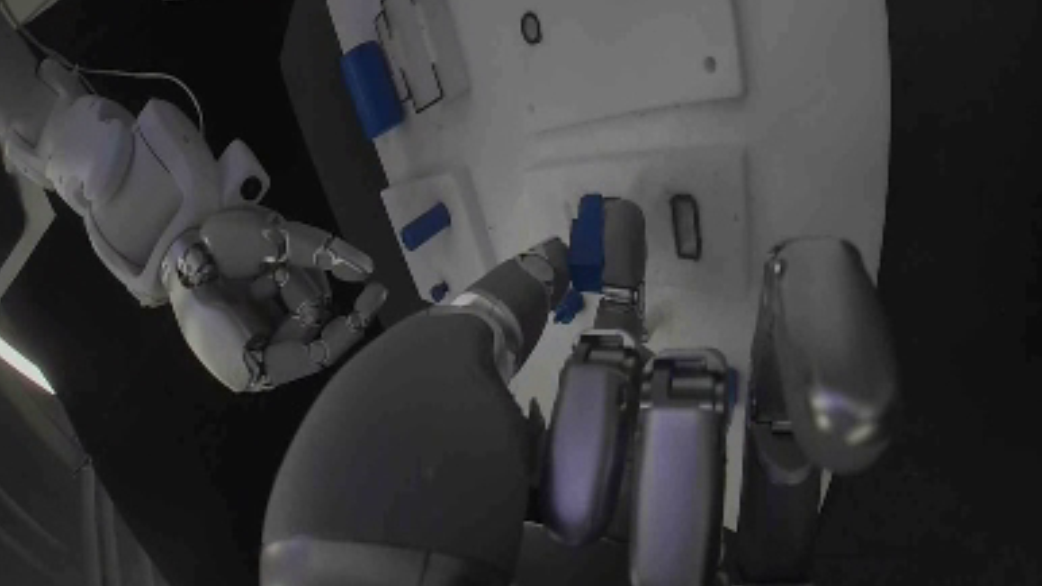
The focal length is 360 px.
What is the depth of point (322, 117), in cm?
41.7
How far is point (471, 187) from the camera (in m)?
0.25
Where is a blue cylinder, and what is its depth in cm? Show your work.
Pixel: (365, 71)
Endpoints: (358, 48), (388, 132)
Span in pixels = sqrt((388 - 358)^2 + (132 - 48)^2) = 89 px
Real span ≈ 5.8 cm
Distance from the camera = focal length * real span / span in pixels = 360 * 5.8 / 89 = 23.5 cm
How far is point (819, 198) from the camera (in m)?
0.10
